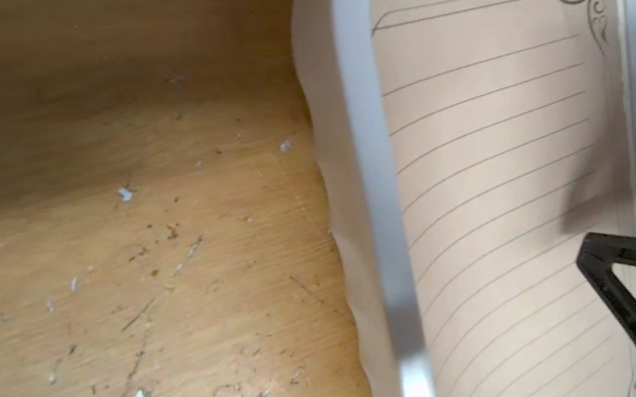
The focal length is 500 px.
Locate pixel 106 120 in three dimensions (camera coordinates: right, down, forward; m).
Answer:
(-0.054, -0.020, 0.143)

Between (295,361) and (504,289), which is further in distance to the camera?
(504,289)

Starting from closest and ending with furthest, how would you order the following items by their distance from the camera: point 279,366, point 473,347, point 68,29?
point 68,29 → point 279,366 → point 473,347

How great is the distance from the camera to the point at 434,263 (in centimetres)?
18.4

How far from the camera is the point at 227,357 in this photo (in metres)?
0.168

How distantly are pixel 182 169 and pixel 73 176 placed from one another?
0.086 feet

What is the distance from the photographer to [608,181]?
0.216 m

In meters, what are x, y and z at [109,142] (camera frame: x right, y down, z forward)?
(-0.053, -0.014, 0.145)

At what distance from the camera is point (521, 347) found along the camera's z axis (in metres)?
0.210

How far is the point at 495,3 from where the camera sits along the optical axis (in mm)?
175

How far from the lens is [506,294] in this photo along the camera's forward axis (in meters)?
0.202

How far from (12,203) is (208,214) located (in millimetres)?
47

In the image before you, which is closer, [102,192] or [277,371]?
[102,192]

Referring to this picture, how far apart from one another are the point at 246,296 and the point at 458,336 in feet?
0.276

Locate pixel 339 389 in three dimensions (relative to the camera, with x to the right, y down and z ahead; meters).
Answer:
(0.010, 0.063, 0.186)

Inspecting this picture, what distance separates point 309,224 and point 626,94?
0.525 feet

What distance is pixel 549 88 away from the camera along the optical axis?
193 mm

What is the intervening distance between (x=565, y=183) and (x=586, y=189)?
0.015 meters

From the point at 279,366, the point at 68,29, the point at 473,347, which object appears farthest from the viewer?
the point at 473,347

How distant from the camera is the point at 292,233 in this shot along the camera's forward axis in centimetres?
16.9

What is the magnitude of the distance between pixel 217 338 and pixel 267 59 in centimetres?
8.1

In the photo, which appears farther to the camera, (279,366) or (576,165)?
(576,165)

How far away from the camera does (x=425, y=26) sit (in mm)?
166
